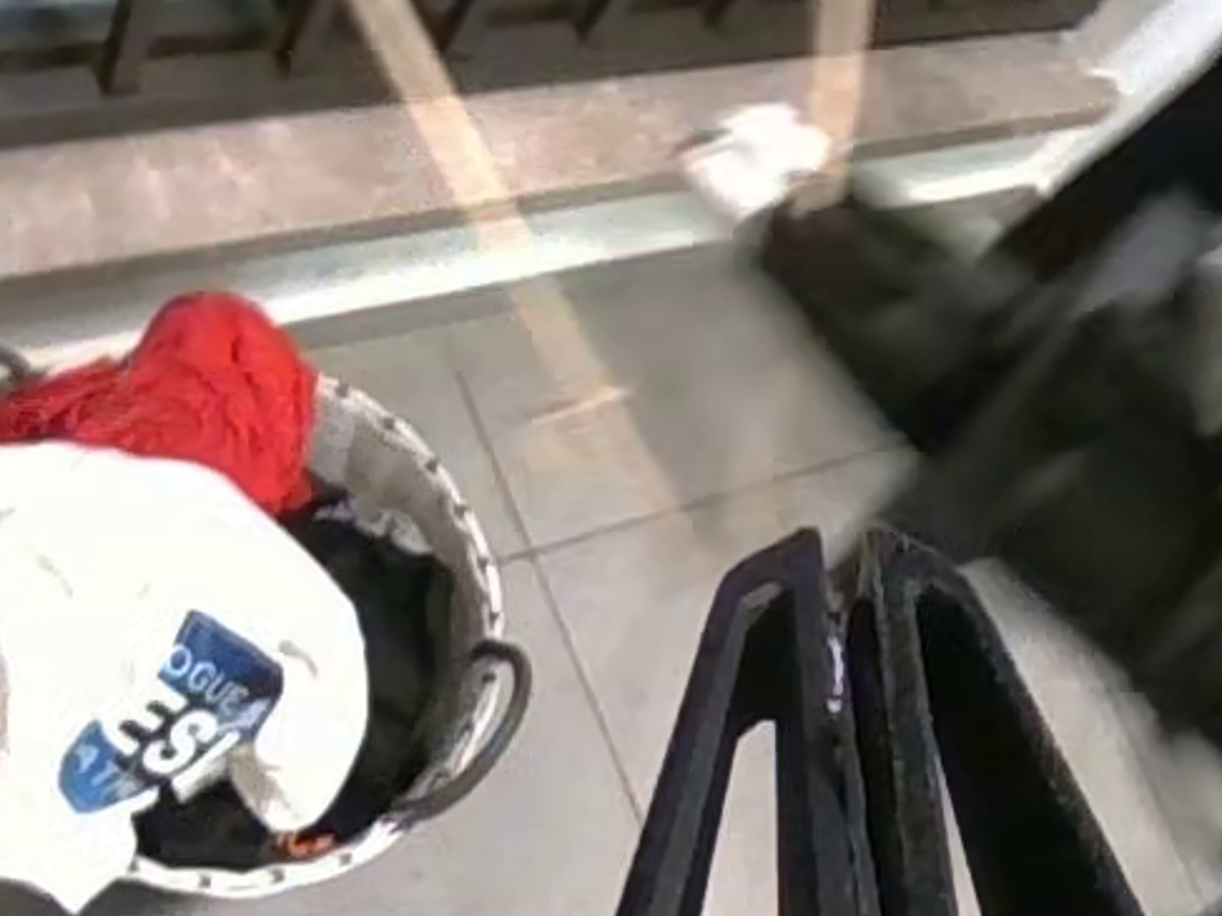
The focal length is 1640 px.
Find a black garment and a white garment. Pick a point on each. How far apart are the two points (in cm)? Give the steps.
Black garment: pixel (397, 585), depth ~ 113.2 cm
White garment: pixel (119, 653), depth ~ 91.9 cm
Gap across the image ~ 12.8 cm
Depth gap = 113.2 - 91.9 = 21.3 cm
Total distance = sqrt(gap across the image**2 + depth gap**2) = sqrt(12.8**2 + 21.3**2) = 24.9 cm
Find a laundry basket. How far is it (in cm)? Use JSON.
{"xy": [362, 452], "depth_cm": 116.7}
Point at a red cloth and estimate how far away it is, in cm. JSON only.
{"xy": [207, 397], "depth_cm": 105.5}
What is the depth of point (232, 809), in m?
1.06
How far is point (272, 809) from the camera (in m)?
1.03
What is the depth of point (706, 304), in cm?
173.4
